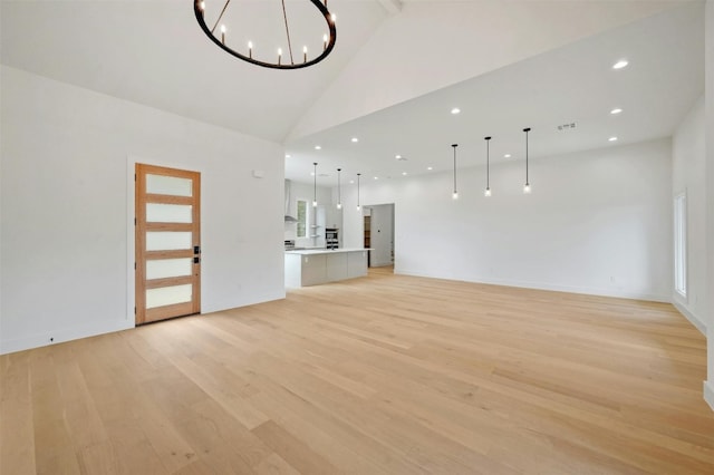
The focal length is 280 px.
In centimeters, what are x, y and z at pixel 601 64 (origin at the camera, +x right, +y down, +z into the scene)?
(272, -193, 310)

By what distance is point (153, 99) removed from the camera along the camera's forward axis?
13.3ft

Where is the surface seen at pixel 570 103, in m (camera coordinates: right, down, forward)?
(3.05, -1.92, 3.99)

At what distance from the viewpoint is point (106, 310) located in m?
3.80

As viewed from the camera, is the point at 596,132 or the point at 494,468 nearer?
the point at 494,468

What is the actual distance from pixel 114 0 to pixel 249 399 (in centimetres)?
433

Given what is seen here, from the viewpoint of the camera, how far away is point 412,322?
4.20 m

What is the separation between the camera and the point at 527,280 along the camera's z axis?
23.0 feet

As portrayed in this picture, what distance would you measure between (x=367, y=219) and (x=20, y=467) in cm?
1041

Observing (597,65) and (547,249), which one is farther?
(547,249)

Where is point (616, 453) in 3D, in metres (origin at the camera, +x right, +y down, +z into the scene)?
(1.57, 1.31, 1.69)

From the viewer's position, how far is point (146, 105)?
4.12 m

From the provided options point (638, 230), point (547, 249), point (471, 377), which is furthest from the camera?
point (547, 249)

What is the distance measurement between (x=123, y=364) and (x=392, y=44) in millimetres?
5219

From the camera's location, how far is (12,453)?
5.56 feet

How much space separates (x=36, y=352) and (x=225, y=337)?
77.6 inches

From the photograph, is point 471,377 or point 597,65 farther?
point 597,65

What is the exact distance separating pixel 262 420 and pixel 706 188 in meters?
3.94

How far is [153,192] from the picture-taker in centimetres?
425

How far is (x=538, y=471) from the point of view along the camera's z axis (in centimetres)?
155

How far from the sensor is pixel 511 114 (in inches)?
172

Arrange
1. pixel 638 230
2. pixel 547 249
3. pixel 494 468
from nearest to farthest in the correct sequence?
pixel 494 468
pixel 638 230
pixel 547 249

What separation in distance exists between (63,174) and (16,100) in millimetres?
870
